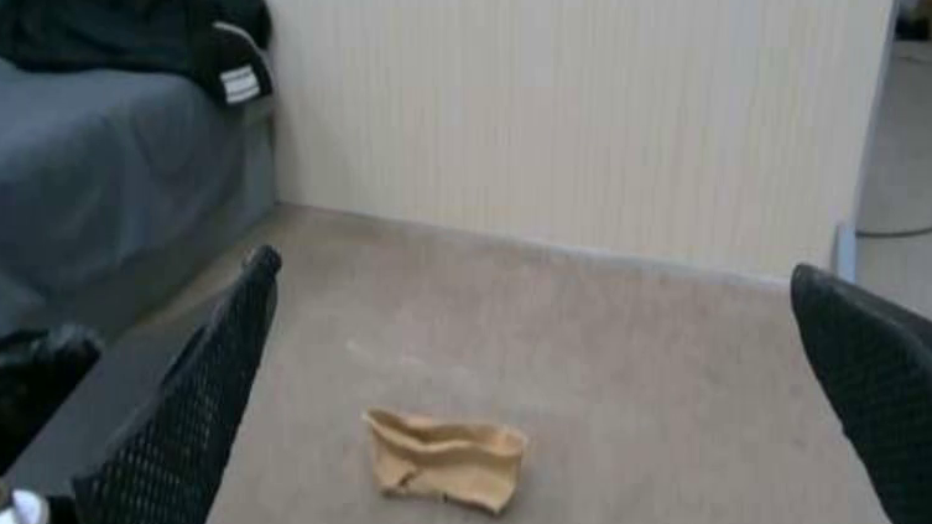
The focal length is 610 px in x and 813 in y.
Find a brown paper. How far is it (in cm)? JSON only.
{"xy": [423, 457], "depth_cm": 74.1}
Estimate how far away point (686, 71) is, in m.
1.123
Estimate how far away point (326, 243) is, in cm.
129.8
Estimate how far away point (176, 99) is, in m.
1.045
